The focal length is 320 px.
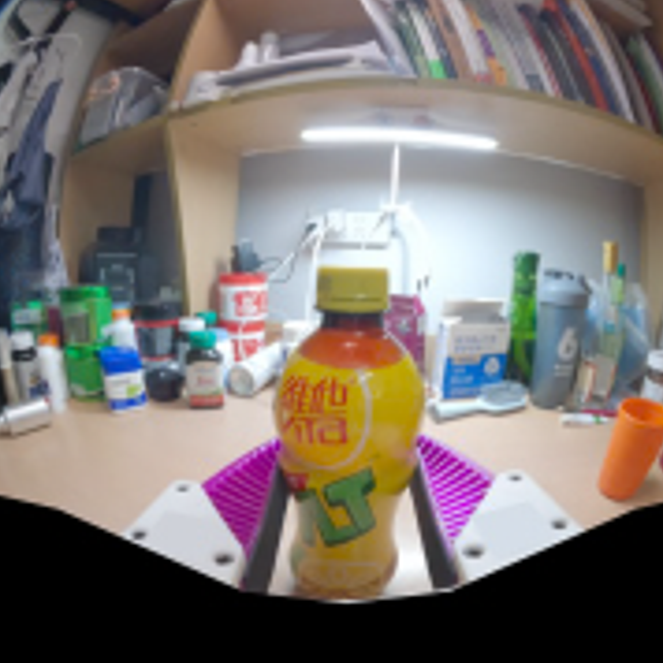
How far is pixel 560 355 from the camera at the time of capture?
41.1 cm

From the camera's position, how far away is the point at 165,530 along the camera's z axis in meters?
0.068

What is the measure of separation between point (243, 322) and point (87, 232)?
475 millimetres

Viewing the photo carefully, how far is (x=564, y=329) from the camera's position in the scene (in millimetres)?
401

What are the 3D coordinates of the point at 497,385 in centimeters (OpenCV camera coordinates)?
(26.7, 9.2, 47.7)

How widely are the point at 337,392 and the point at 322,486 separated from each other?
0.036 m

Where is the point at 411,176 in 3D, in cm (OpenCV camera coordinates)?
(18.2, -35.3, 67.1)

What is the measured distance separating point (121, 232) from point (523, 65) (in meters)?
0.840

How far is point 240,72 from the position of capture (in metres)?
0.288

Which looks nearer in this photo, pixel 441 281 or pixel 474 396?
pixel 474 396

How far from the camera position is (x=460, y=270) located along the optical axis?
69.0cm

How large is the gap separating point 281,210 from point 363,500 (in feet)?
2.339

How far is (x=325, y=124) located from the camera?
0.467 meters

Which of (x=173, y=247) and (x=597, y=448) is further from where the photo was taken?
(x=173, y=247)

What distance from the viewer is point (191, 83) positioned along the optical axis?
1.201ft

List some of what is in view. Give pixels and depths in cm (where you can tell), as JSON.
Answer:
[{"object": "yellow juice bottle", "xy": [348, 415], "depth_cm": 9.7}, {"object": "green bottle", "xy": [523, 314], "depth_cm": 49.5}, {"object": "orange cup", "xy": [635, 448]}, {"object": "counter", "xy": [527, 452], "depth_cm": 33.0}, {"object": "wooden shelf", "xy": [340, 109], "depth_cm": 40.7}, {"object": "light strip", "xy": [400, 139], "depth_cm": 42.3}]

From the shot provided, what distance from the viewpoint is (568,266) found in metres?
0.615

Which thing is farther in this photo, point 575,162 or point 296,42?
point 296,42
